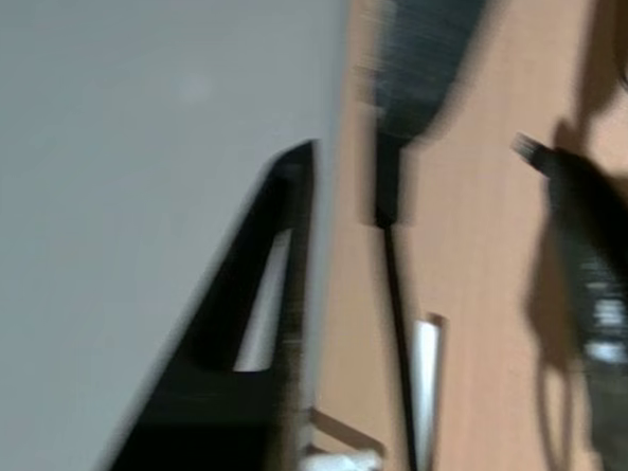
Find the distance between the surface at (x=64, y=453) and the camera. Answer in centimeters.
47.1
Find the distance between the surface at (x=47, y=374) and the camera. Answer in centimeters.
47.0
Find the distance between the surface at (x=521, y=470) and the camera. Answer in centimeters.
47.4
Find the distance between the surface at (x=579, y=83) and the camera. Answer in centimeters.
46.1
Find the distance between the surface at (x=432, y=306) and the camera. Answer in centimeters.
55.4
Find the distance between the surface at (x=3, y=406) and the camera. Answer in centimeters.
45.8
